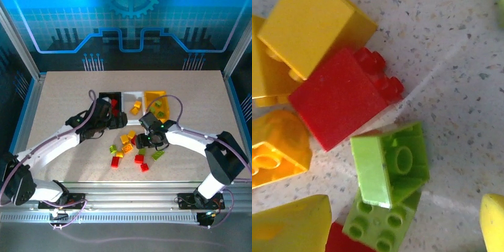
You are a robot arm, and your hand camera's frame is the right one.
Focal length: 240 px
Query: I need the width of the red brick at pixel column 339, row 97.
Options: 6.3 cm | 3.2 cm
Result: 3.2 cm
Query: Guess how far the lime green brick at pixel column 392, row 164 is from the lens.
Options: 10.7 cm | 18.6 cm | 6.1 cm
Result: 10.7 cm
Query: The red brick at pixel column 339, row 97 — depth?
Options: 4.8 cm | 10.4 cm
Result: 10.4 cm
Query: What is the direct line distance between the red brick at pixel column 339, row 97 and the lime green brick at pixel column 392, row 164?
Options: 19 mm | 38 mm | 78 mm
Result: 38 mm
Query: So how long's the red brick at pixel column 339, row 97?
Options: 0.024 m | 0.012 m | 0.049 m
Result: 0.049 m
